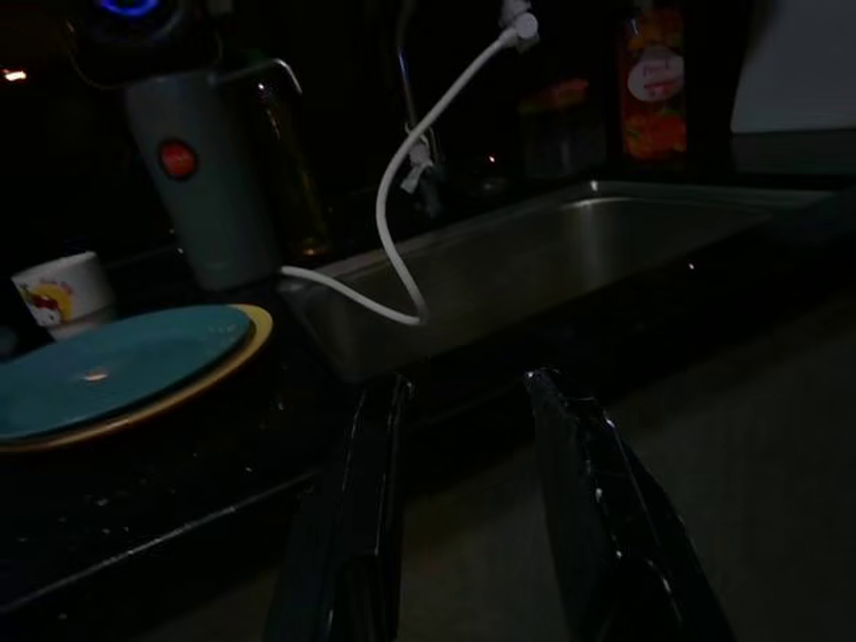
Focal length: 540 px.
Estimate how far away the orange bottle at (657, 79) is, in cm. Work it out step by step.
Physical span ≈ 8.6 cm
Edges: (620, 81), (683, 79)
Apparent span = √((683 - 620)² + (81 - 79)²) = 63 px
Depth = focal length · physical span / apparent span = 540 · 8.6 / 63 = 73.7 cm
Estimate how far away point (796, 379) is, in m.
0.455
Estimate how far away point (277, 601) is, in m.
0.061
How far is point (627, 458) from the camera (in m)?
0.075
